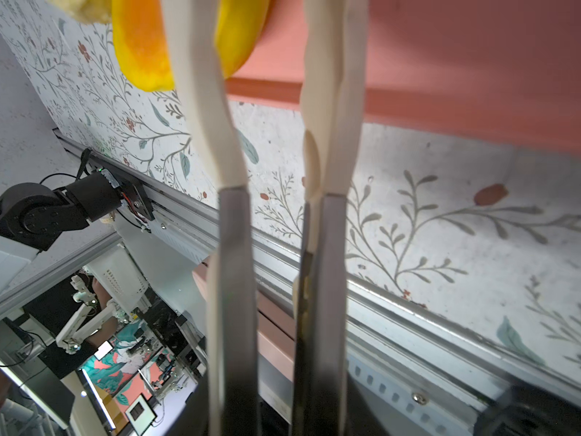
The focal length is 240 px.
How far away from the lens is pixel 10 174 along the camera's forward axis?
497 mm

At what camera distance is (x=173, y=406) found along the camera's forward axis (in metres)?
0.061

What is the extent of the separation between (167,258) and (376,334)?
41.8 centimetres

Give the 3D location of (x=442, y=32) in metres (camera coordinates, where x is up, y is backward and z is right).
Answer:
(0.055, -0.078, 0.048)

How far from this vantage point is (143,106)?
0.222m

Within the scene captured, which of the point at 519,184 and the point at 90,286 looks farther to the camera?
the point at 90,286

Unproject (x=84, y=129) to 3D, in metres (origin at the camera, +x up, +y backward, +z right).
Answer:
(0.136, -0.378, -0.340)

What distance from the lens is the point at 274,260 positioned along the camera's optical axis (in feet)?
0.727

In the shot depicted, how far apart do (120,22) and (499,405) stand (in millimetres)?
268

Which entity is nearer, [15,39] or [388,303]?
[388,303]

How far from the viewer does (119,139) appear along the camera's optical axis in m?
0.305

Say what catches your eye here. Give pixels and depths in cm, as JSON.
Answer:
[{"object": "orange oval pastry", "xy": [142, 46], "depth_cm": 10.1}]

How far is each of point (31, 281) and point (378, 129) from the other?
0.845m

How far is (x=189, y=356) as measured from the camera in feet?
10.510

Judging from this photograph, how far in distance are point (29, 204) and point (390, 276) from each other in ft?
1.399

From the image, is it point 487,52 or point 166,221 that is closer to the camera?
point 487,52

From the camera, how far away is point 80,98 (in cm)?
31.6

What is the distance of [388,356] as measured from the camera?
0.633 feet
